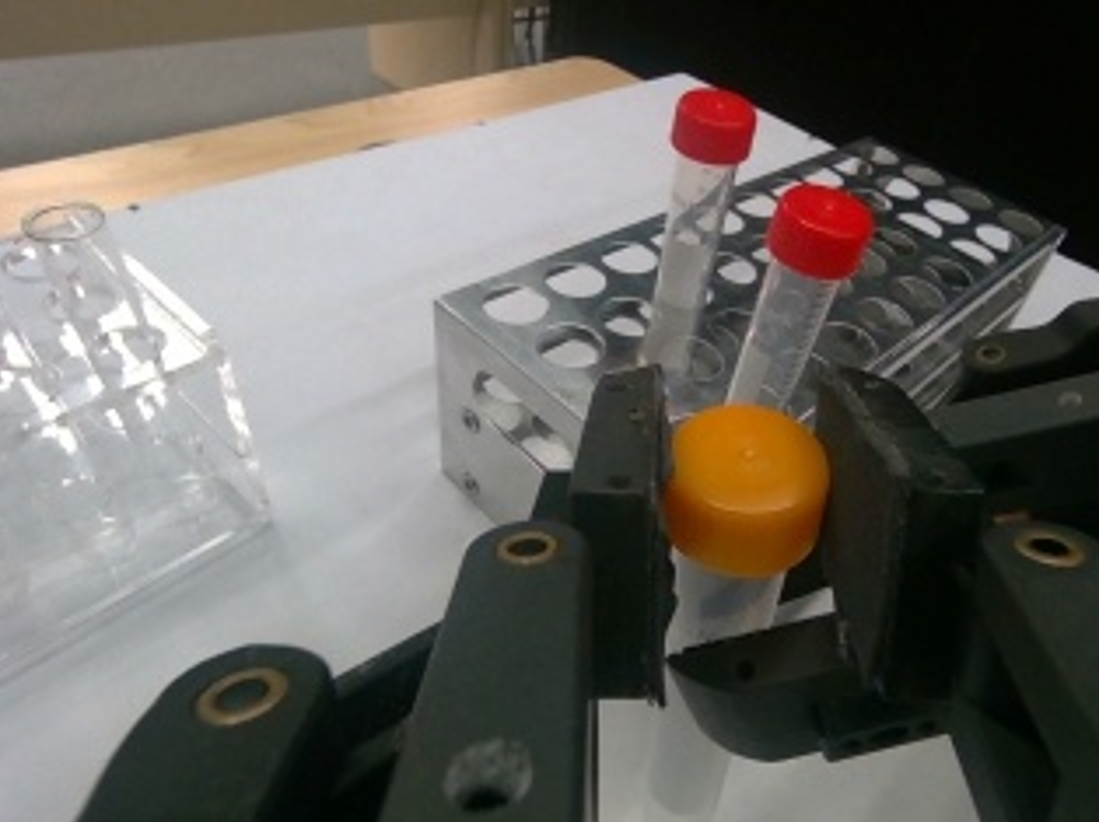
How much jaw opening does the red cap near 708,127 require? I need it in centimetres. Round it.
approx. 2 centimetres
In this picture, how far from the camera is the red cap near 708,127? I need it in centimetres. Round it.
approx. 19 centimetres
